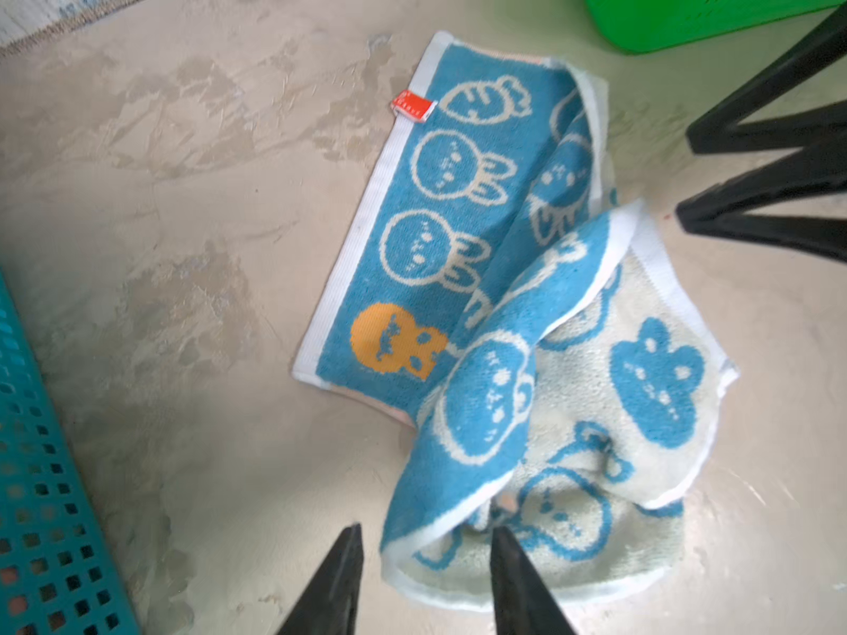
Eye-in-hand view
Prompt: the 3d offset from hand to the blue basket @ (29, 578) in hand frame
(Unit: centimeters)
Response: 15.3 centimetres left, 6.2 centimetres down and 1.9 centimetres forward to reach the blue basket @ (29, 578).

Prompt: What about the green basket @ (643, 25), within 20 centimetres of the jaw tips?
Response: No.

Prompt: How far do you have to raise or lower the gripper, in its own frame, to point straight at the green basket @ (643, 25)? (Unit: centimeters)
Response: The TCP, moving up or down in gripper coordinates to center on the green basket @ (643, 25), needs to go 14.0 centimetres up.

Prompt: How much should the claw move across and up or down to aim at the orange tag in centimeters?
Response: Roughly 0.8 centimetres left and 9.5 centimetres up.

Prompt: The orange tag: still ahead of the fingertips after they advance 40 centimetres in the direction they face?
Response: No.

